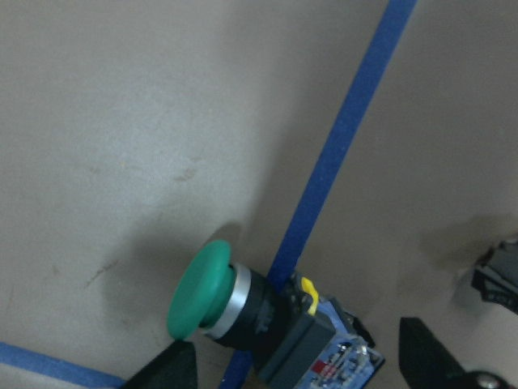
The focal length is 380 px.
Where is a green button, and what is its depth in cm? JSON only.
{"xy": [204, 291], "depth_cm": 12.7}
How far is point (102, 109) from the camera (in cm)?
14.0
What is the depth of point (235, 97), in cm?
14.3
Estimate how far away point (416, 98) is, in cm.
15.0
